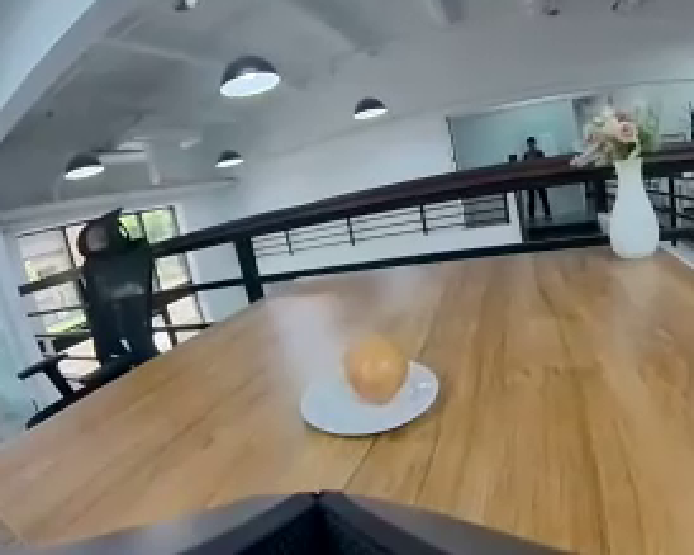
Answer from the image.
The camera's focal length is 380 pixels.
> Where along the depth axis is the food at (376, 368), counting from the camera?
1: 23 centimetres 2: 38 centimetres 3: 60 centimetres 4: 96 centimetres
2: 38 centimetres
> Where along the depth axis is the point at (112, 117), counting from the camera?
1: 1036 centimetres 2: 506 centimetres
2: 506 centimetres
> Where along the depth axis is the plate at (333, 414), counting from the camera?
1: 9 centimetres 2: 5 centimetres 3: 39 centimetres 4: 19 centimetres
3: 39 centimetres
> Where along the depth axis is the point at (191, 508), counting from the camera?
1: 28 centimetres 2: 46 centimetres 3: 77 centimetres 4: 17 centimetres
1: 28 centimetres
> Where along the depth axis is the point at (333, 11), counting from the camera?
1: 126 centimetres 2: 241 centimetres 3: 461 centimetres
3: 461 centimetres
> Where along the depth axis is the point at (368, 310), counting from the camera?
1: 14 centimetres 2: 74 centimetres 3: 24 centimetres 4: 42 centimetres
2: 74 centimetres
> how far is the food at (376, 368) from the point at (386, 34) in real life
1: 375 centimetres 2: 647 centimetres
2: 647 centimetres
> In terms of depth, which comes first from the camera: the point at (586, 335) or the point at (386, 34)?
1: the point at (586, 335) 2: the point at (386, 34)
1: the point at (586, 335)
